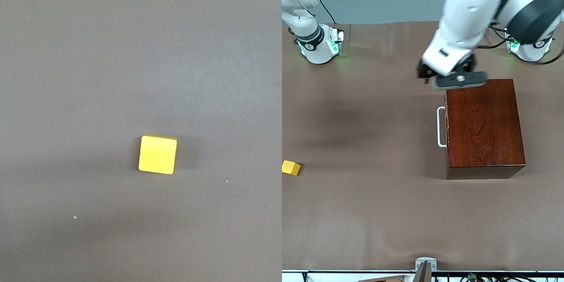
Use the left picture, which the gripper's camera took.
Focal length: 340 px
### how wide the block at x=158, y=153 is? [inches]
Just about 2 inches.

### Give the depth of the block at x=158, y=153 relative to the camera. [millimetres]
478 millimetres from the camera.

